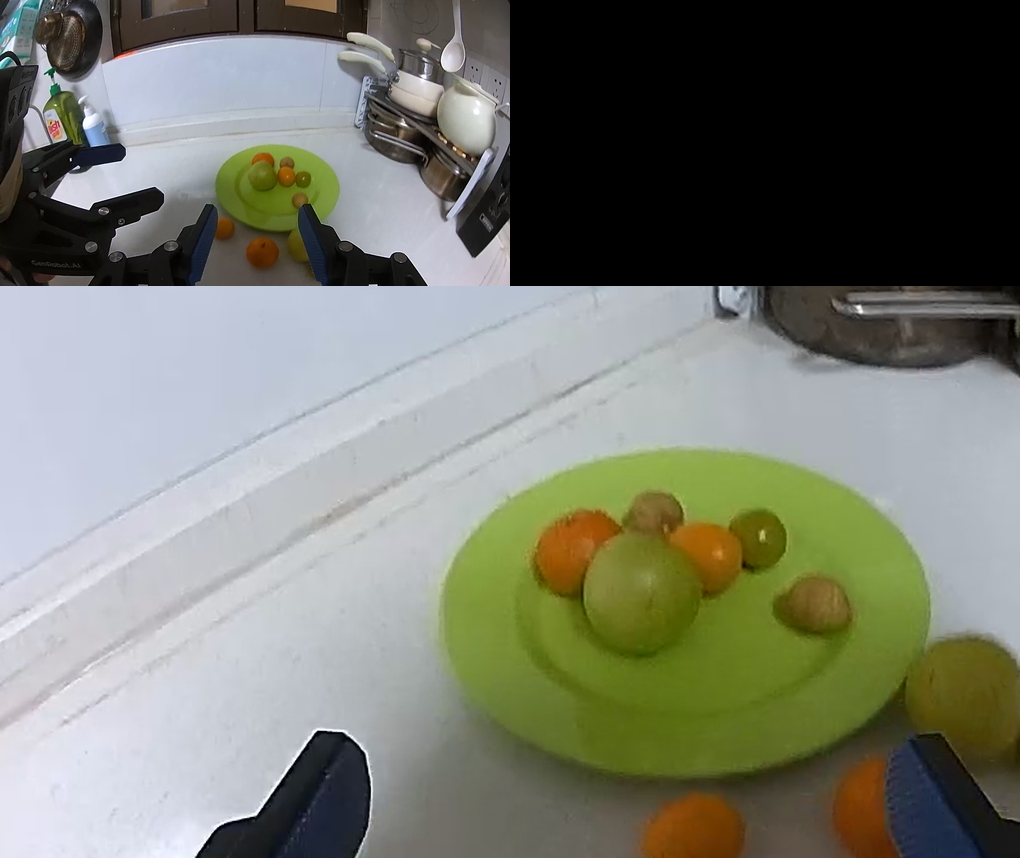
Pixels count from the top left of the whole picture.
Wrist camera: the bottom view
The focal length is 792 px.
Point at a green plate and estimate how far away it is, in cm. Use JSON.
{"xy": [842, 689], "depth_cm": 30.3}
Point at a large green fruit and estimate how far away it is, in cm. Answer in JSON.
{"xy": [638, 595], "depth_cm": 31.8}
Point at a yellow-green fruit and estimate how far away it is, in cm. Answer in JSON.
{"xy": [964, 682], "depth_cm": 26.4}
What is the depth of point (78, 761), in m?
0.30
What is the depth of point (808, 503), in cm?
40.6
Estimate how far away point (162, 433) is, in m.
0.36
